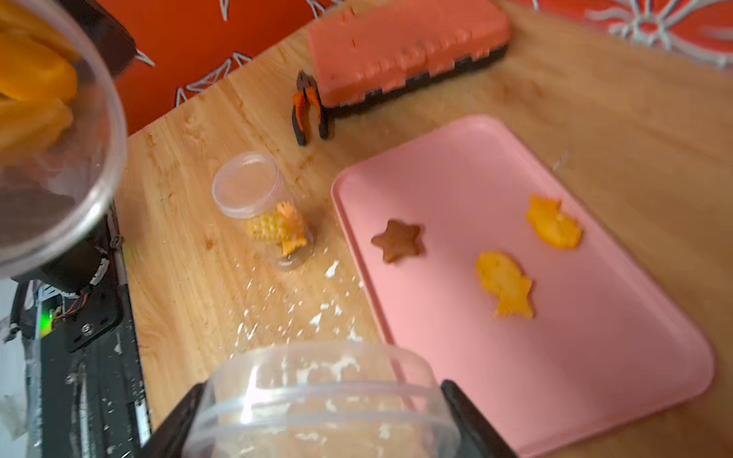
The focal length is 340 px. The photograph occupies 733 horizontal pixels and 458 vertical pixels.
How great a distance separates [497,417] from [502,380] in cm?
2.6

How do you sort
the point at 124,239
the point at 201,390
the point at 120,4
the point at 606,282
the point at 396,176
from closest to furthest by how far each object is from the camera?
the point at 201,390, the point at 606,282, the point at 396,176, the point at 124,239, the point at 120,4

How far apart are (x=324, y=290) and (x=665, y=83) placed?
45.4 cm

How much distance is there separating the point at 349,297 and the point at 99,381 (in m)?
0.30

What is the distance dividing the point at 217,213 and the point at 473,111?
373 mm

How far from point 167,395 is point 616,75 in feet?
2.05

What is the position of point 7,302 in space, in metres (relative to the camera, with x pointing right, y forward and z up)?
(-0.519, 0.430, -0.100)

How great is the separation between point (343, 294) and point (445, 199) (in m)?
0.15

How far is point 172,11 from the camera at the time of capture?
551 mm

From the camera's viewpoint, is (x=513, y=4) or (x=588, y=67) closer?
(x=588, y=67)

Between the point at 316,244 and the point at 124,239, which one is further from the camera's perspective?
the point at 124,239

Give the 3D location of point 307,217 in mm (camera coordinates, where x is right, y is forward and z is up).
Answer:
(-77, 420, 15)

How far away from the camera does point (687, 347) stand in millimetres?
290

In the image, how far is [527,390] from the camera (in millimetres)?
290

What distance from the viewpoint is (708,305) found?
1.001 ft

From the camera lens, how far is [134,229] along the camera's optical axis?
46.4 centimetres

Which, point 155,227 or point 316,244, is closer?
point 316,244

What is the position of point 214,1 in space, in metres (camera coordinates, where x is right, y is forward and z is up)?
(-0.289, 0.583, 0.401)

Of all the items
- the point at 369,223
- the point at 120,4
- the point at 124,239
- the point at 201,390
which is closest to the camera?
the point at 201,390

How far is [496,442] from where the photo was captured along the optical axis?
0.08m

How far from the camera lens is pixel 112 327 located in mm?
384

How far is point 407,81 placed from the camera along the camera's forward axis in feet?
1.55

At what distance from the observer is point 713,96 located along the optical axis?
40.8cm
